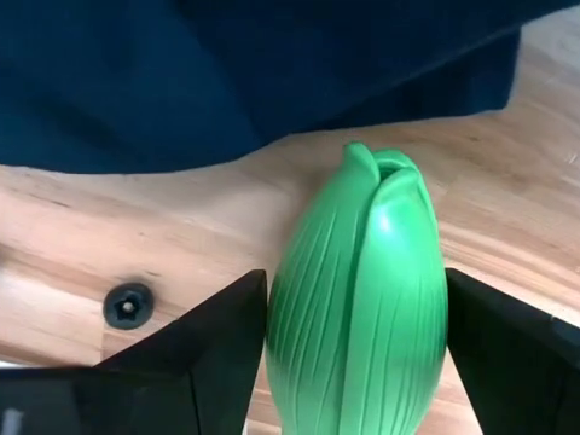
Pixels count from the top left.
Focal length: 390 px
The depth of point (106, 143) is 0.086 m.
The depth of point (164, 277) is 0.135 m.
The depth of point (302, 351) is 0.086 m.
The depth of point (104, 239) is 0.131 m.
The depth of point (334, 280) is 0.082 m.
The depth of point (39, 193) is 0.125 m.
